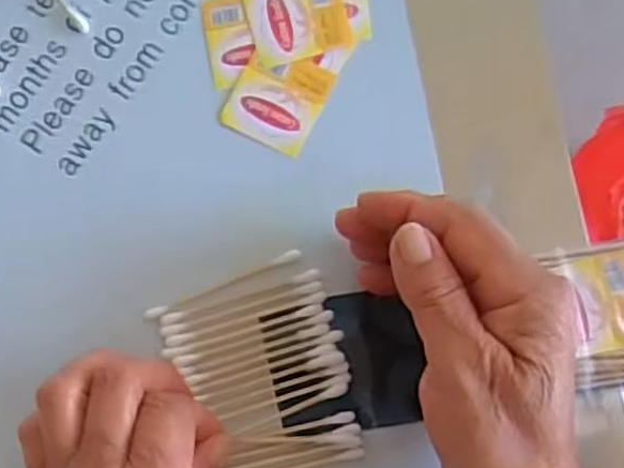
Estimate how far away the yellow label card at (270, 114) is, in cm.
34.3
